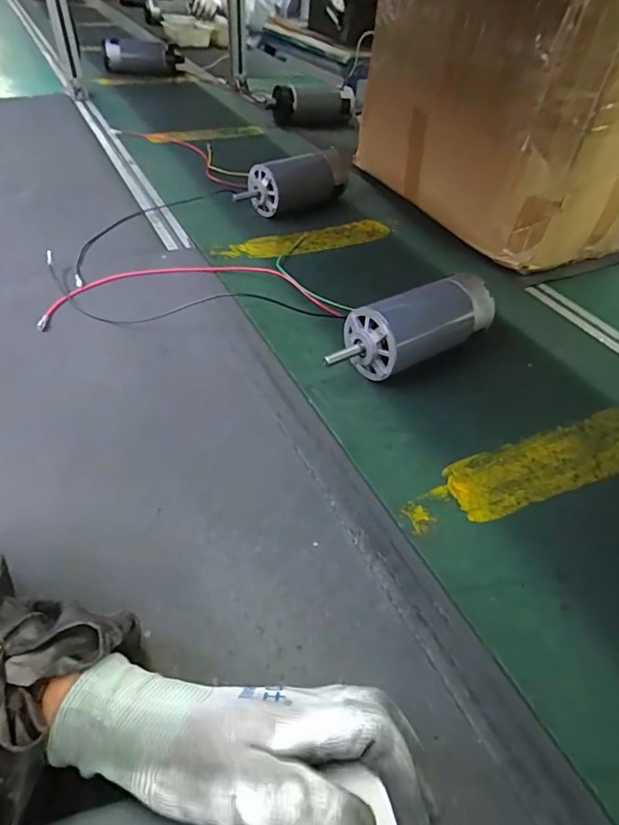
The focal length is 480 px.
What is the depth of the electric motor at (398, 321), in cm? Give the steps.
Endpoints: (324, 364), (486, 287)
Physical size ≈ 20.7 cm
Apparent size = sqrt((486 - 324)^2 + (364 - 287)^2) = 179 px
Depth = focal length * physical size / apparent size = 480 * 20.7 / 179 = 55.5 cm
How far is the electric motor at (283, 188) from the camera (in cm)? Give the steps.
Endpoints: (233, 198), (347, 173)
Physical size ≈ 20.5 cm
Apparent size = sqrt((347 - 233)^2 + (198 - 173)^2) = 117 px
Depth = focal length * physical size / apparent size = 480 * 20.5 / 117 = 84.1 cm
